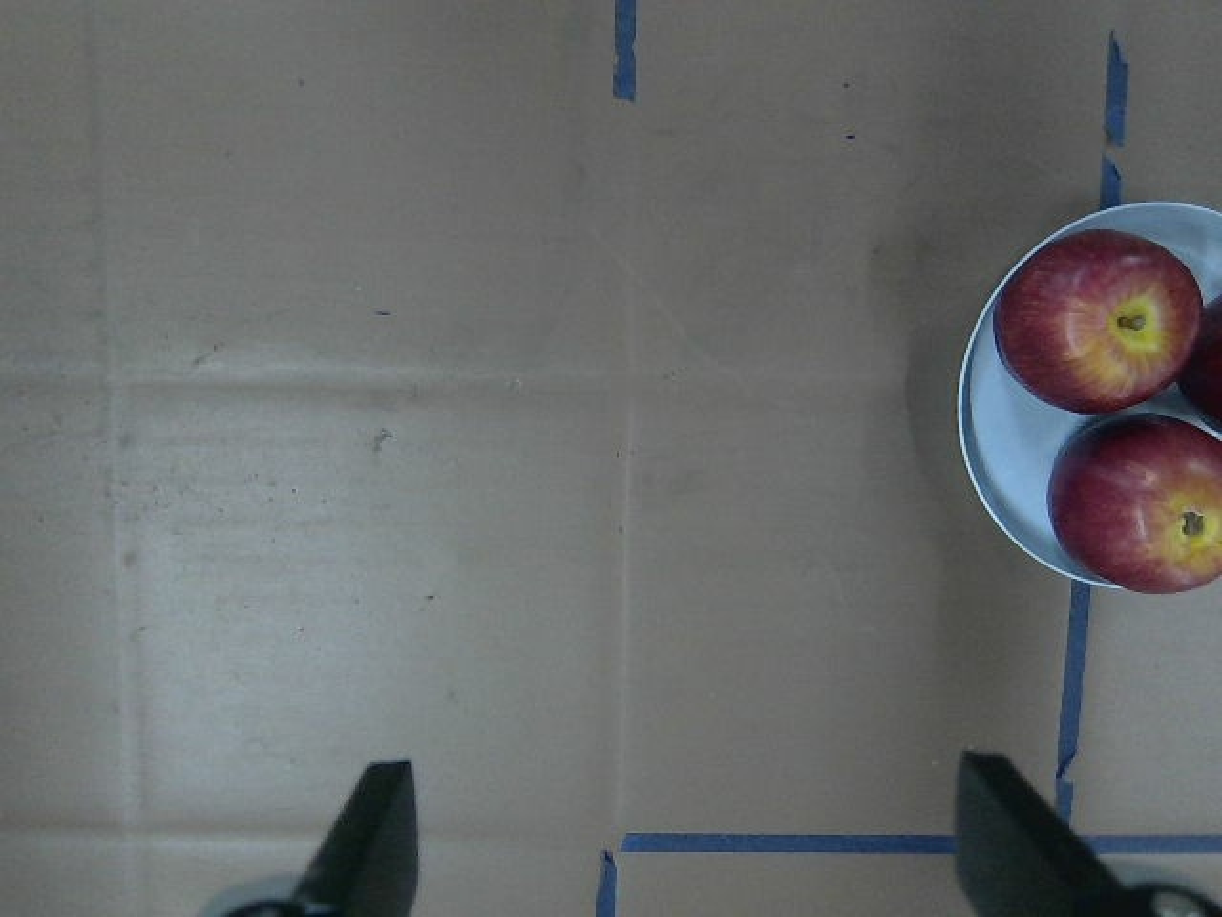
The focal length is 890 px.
<question>I'm about to grab the apple at 1096,319. How wide is it?</question>
<answer>7.8 centimeters.</answer>
<question>From the camera, how far is the apple at 1096,319?</question>
<answer>36.0 centimeters.</answer>
